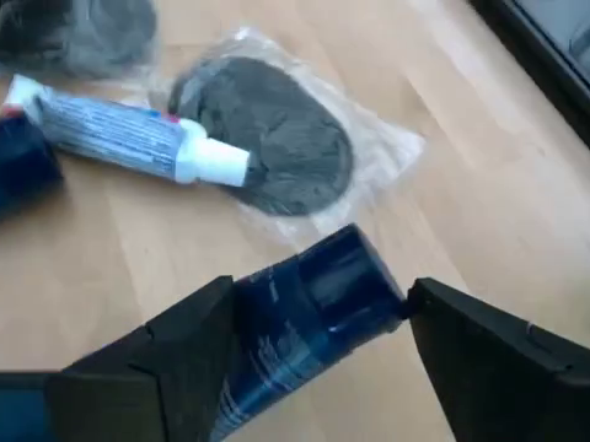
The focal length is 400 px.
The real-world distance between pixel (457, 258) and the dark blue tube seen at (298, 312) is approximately 6 in.
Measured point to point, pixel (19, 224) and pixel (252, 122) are 5 in apart.
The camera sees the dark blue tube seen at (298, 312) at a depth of 4 in.
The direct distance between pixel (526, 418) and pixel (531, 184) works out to 10 in.
